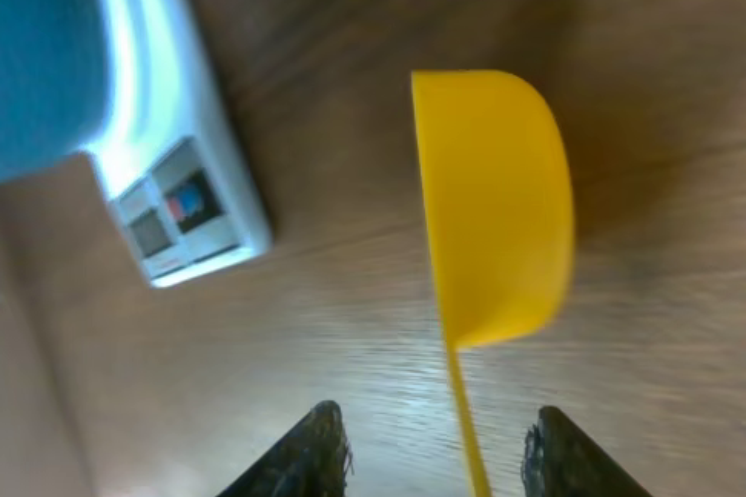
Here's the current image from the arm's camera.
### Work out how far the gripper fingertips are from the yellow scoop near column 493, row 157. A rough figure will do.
Something like 5 centimetres.

